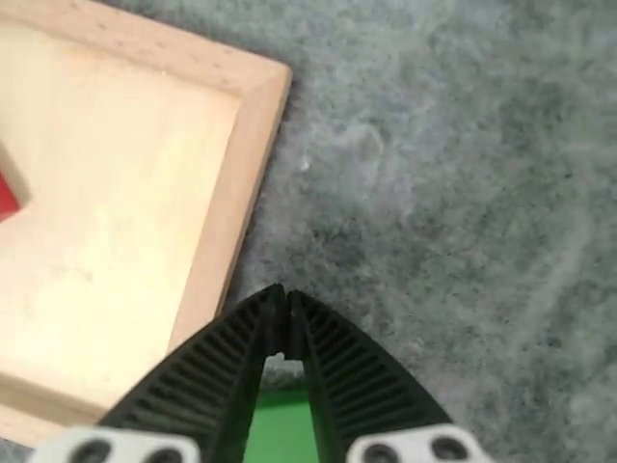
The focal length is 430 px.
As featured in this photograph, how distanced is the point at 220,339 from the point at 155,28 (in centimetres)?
7.6

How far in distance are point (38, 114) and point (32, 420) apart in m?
0.087

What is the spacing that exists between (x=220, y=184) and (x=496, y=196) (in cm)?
7.3

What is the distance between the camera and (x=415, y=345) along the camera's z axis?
12.4cm

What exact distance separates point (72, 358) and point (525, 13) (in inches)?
6.09

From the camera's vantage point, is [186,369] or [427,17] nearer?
[186,369]

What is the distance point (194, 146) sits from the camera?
11.7 centimetres

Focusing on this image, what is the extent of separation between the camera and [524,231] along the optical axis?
117 millimetres

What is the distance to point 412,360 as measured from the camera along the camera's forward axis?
124mm

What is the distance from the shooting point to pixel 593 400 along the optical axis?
0.122m

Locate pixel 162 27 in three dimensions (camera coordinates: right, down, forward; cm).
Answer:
(-3.8, -5.0, 10.7)

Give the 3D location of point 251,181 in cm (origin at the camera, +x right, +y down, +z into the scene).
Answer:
(-1.8, -1.3, 11.4)

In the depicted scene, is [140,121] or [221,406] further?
[140,121]

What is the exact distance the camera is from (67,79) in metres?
0.116

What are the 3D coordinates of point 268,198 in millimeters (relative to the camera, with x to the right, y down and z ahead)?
(-14, -9, 119)

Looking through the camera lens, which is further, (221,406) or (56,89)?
(56,89)

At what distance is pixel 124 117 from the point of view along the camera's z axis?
0.117 metres

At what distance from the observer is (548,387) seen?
0.403ft

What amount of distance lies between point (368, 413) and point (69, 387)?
0.097 m

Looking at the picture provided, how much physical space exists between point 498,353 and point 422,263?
0.111ft

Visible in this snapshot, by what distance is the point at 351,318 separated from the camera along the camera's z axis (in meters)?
0.123
